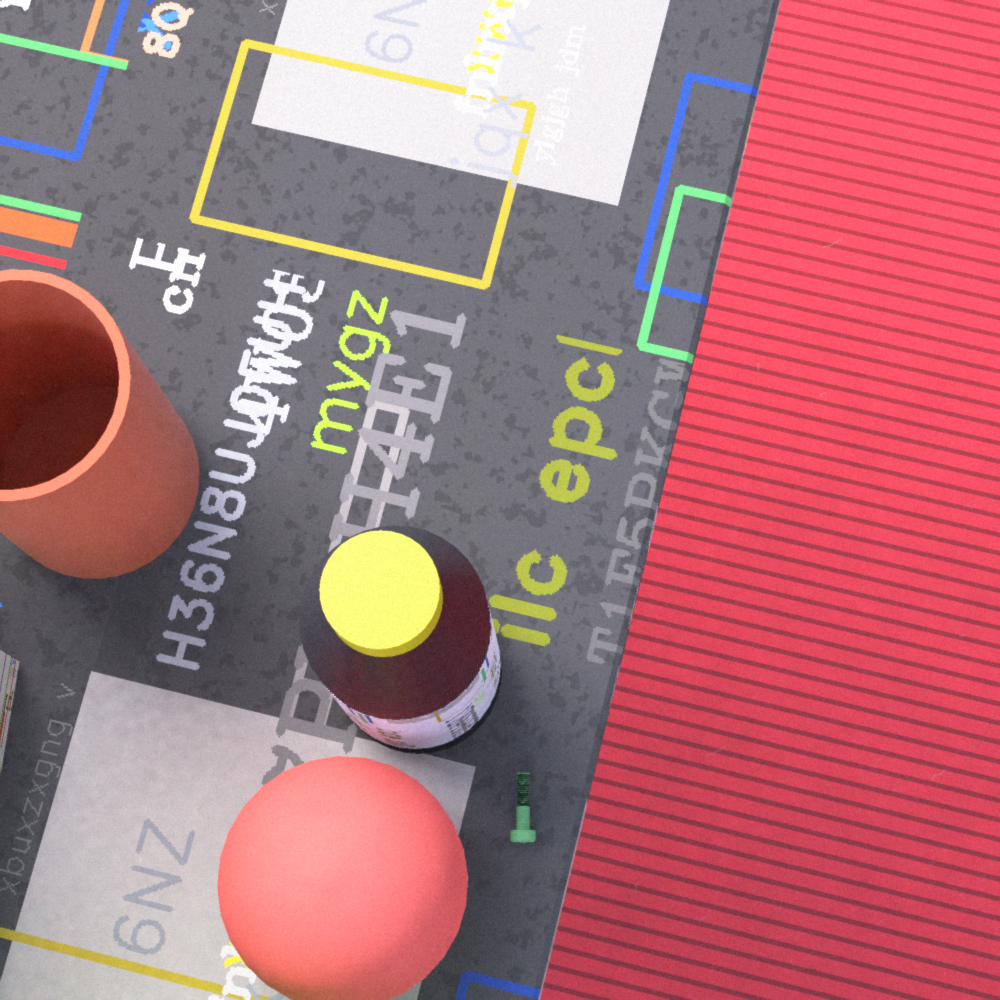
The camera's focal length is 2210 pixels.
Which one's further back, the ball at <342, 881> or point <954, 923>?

It's point <954, 923>.

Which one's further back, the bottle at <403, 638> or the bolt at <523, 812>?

It's the bolt.

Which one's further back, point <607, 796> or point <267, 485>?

It's point <607, 796>.

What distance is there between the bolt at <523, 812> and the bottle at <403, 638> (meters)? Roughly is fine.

That's roughly 0.14 metres.

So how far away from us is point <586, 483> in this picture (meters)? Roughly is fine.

Roughly 0.70 metres from the viewpoint.

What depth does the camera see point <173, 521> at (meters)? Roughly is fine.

Estimated at 0.69 metres.

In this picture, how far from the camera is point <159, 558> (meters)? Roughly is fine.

About 0.70 metres from the camera.

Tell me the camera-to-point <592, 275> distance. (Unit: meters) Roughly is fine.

It's about 0.71 metres away.

